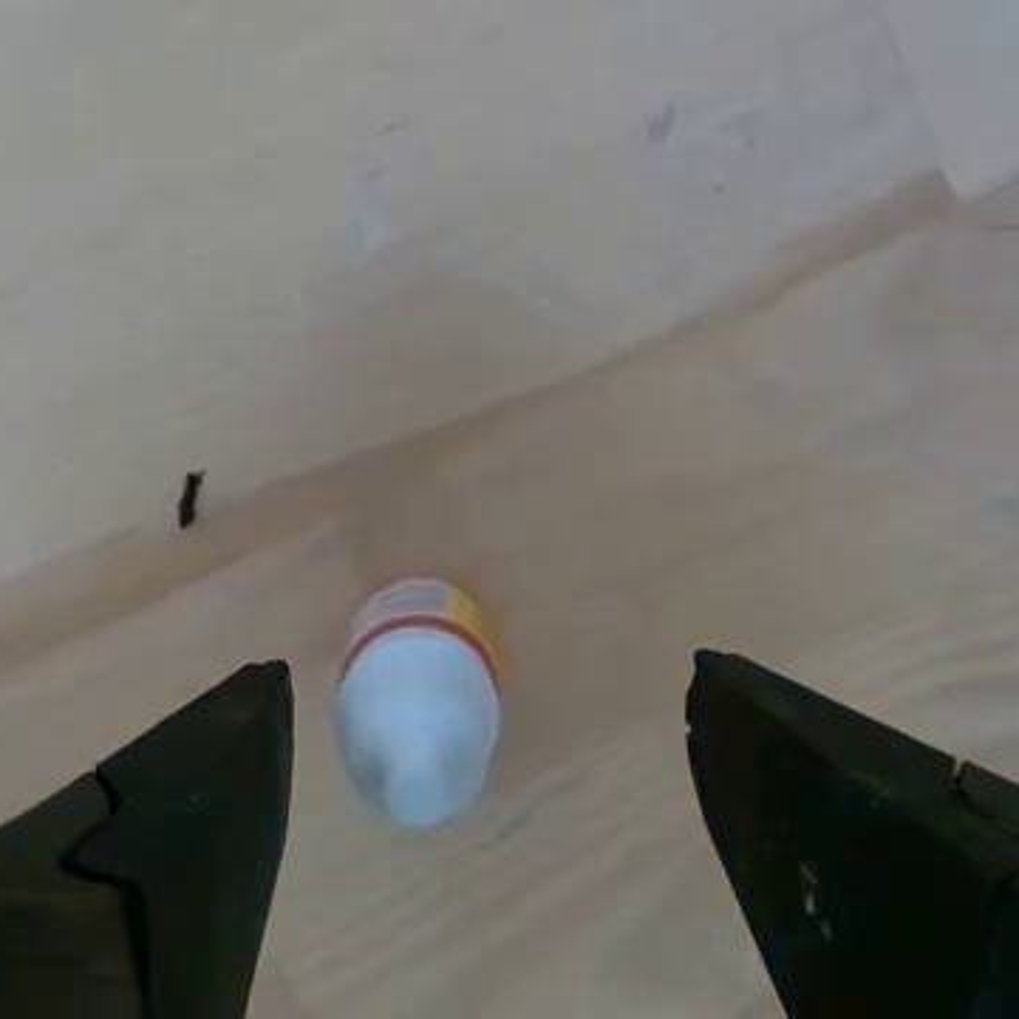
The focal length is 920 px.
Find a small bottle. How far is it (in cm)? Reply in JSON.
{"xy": [420, 675], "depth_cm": 9.6}
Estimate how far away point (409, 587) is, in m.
0.12
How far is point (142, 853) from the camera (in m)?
0.06
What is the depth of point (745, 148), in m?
0.12
